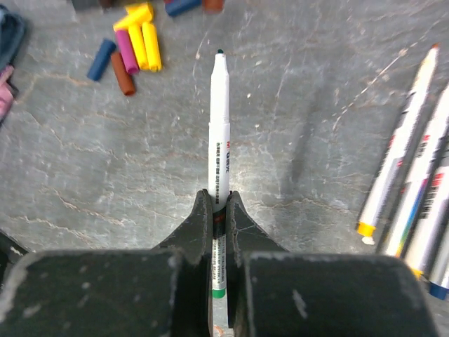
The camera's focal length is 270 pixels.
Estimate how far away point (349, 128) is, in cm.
19.3
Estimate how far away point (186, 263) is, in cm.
3.6
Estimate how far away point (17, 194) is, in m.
0.293
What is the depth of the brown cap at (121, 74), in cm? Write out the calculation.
True size ≈ 4.3 cm
Edges: (112, 53), (131, 94)
Size in the image = √((131 − 112)² + (94 − 53)²) = 45 px
Distance = focal length × true size / size in the image = 270 × 4.3 / 45 = 25.8 cm
